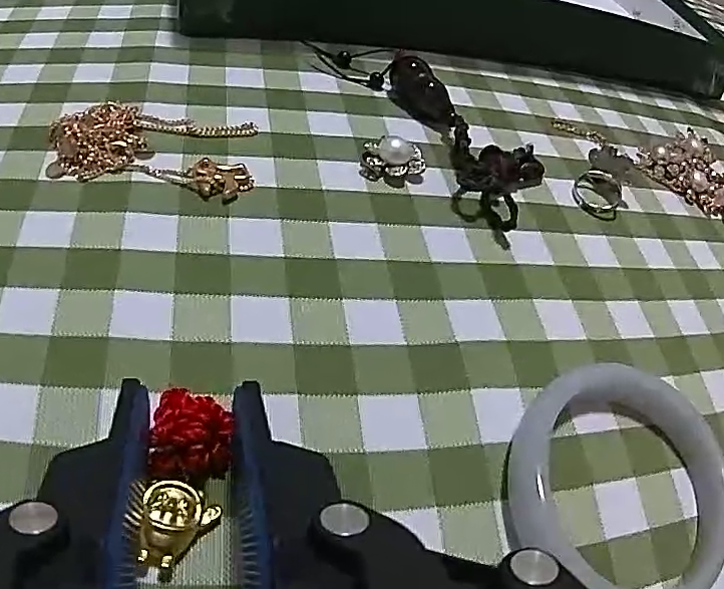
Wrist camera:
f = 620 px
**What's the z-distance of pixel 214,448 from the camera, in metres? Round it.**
About 0.12 metres

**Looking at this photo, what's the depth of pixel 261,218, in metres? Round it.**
About 0.18 metres

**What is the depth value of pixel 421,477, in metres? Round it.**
About 0.13 metres

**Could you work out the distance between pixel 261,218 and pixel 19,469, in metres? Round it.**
About 0.10 metres

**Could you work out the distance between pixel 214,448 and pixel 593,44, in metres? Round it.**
About 0.27 metres

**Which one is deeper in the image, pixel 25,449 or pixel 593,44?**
Pixel 593,44

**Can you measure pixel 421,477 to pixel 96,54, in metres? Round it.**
About 0.20 metres

